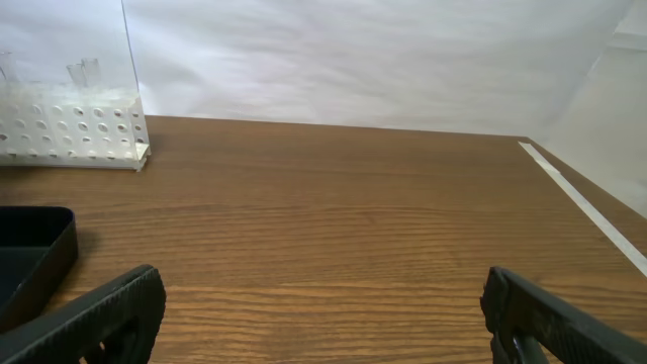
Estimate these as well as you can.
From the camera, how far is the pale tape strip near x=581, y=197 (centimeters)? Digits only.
51.3
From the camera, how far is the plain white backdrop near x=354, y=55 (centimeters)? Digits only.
56.8
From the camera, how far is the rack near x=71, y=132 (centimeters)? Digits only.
39.6
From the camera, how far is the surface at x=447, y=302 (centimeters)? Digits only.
31.0
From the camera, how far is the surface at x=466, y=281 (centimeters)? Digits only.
33.7
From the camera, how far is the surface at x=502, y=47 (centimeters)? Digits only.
58.8
